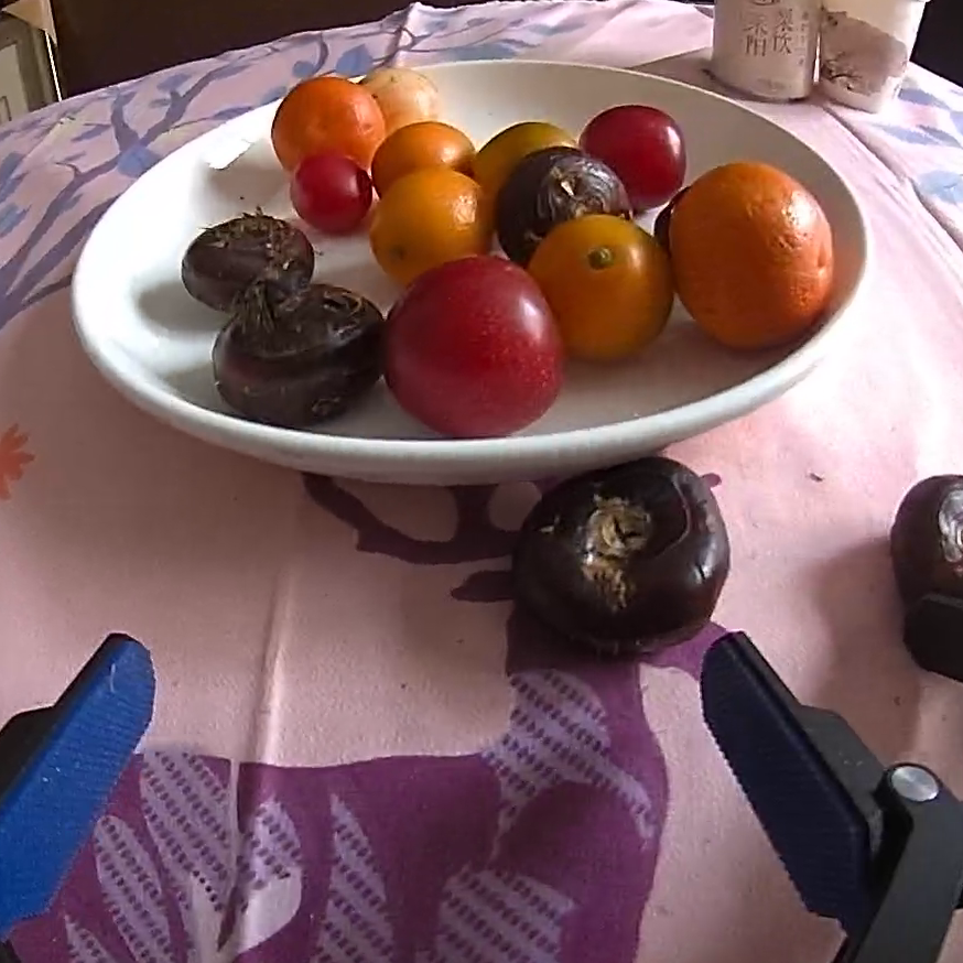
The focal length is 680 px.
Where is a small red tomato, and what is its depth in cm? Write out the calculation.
Position in the image: (475, 347)
Endpoints: (386, 346), (562, 346)
Apparent size = 562 - 386 = 176 px
Real size: about 3.7 cm
Distance = focal length * real size / apparent size = 680 * 3.7 / 176 = 14.3 cm
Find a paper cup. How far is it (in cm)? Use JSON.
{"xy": [873, 14], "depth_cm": 25.7}
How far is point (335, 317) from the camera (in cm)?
15.7
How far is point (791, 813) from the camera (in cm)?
7.4
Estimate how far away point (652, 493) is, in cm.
13.1
